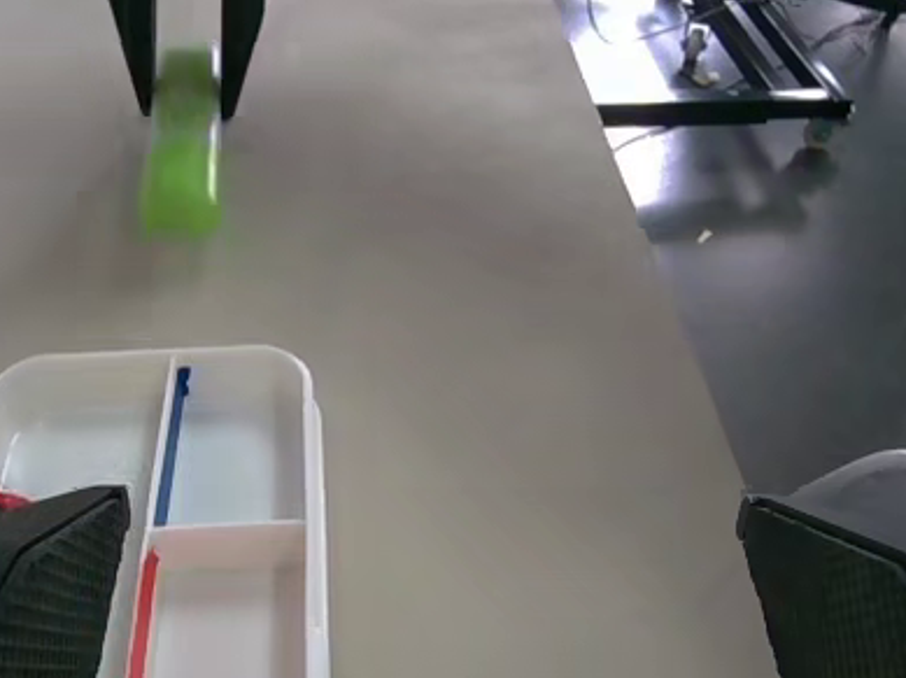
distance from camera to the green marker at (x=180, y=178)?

Looks like 294 mm.

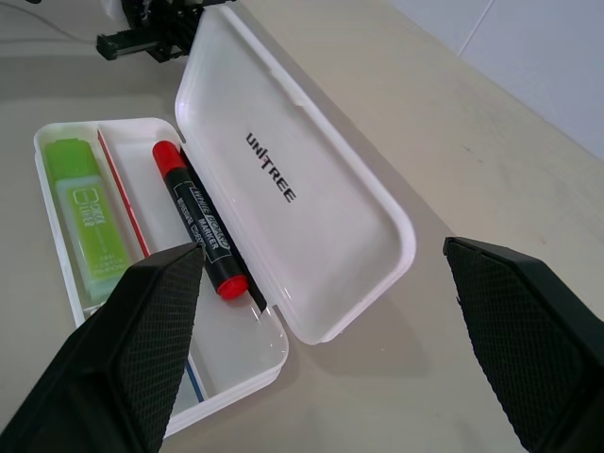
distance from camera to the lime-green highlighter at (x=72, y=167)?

Looks like 211 mm.

